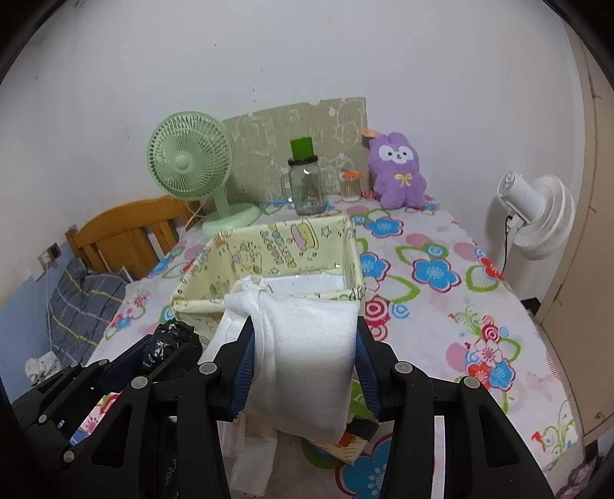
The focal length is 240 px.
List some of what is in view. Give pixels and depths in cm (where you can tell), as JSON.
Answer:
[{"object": "white fan", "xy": [537, 215]}, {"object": "folded white cloth", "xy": [307, 365], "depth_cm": 9.7}, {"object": "bin", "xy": [292, 246], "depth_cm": 33.1}, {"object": "flowered tablecloth", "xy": [434, 276], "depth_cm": 32.0}, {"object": "black bag", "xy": [169, 338], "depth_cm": 12.4}]

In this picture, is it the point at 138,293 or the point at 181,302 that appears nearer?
the point at 181,302

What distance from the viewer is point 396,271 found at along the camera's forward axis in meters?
0.347

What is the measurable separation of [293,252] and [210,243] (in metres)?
0.118

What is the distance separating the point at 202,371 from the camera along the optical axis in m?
0.072

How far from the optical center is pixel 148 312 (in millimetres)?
357

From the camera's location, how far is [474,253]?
345 millimetres

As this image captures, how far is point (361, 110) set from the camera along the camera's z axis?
0.533 meters

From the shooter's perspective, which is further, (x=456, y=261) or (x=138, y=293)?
(x=138, y=293)

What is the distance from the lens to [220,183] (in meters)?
0.492

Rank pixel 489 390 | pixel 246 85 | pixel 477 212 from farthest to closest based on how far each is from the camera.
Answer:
pixel 477 212, pixel 246 85, pixel 489 390

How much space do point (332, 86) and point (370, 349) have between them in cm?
65.5

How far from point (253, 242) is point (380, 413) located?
29.7 centimetres

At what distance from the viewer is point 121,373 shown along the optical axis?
0.311 feet

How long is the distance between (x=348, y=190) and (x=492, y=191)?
538 mm

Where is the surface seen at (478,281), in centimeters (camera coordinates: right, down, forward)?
(26.4, 2.9, 28.9)

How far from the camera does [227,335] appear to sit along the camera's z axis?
0.118m

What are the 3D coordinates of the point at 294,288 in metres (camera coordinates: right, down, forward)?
(-0.016, 0.037, 0.339)
